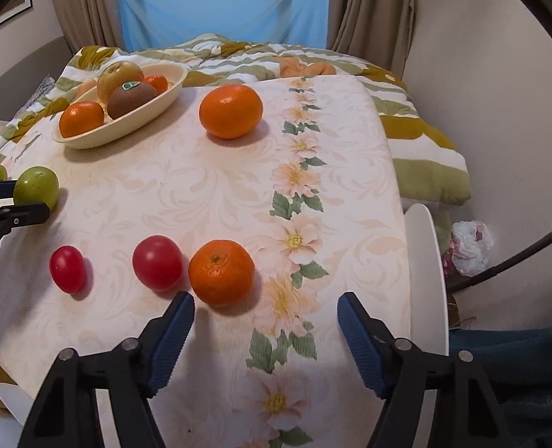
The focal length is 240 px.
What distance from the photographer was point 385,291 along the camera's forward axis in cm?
12.8

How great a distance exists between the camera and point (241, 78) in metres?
0.575

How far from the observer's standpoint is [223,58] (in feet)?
2.850

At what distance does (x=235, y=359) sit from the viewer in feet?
0.367

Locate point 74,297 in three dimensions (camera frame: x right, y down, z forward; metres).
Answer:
(-0.145, 0.051, 0.120)

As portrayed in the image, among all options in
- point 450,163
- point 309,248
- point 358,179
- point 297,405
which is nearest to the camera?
point 297,405

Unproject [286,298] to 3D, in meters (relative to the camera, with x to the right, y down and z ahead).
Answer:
(0.006, 0.043, 0.133)

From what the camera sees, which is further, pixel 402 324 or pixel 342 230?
pixel 342 230

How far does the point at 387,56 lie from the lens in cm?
99.7

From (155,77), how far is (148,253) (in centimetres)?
25.2

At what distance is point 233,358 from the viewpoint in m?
0.112

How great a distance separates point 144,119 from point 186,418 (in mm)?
263

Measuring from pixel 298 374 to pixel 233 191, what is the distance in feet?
0.434

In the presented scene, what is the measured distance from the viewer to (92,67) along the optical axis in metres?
0.683

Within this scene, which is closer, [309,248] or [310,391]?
[310,391]

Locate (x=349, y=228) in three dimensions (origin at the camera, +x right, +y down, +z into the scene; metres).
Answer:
(0.050, 0.003, 0.159)

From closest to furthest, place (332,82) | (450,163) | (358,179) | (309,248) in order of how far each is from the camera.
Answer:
(309,248) < (358,179) < (332,82) < (450,163)

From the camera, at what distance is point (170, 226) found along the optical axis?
157 mm

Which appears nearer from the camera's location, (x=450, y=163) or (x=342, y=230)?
(x=342, y=230)

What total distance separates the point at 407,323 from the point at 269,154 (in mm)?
166

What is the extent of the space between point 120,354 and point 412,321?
0.141m

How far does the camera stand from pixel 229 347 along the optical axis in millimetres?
116

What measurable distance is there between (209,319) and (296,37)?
1.557m
